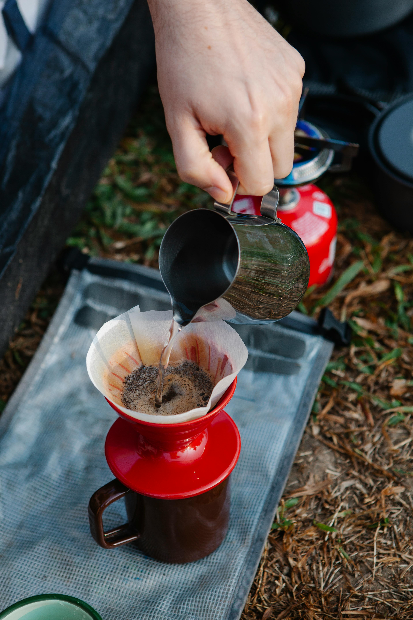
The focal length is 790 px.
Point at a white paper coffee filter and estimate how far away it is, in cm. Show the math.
Location: (148, 347)
Edge pixels: (87, 356), (247, 356)
Size in the image = 247 - 87 = 160 px
Physical size ≈ 12.2 cm
Distance = focal length × physical size / size in the image = 790 × 12.2 / 160 = 60.2 cm
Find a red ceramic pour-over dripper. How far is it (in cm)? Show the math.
Location: (174, 452)
Edge pixels: (107, 460), (239, 443)
Size in the image = √((239 - 107)² + (460 - 443)²) = 133 px
Physical size ≈ 10.0 cm
Distance = focal length × physical size / size in the image = 790 × 10.0 / 133 = 59.4 cm
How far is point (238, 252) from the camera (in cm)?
54.5
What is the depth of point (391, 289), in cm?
91.5
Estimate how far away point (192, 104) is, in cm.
56.6
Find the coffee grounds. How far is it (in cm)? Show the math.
Location: (175, 389)
Edge pixels: (121, 394), (212, 384)
Size in the image = √((212 - 121)² + (394 - 384)²) = 92 px
Physical size ≈ 7.1 cm
Distance = focal length × physical size / size in the image = 790 × 7.1 / 92 = 61.0 cm
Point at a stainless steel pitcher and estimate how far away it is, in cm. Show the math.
Location: (233, 264)
Edge pixels: (159, 260), (309, 266)
Size in the image = √((309 - 159)² + (266 - 260)²) = 150 px
Physical size ≈ 10.9 cm
Distance = focal length × physical size / size in the image = 790 × 10.9 / 150 = 57.4 cm
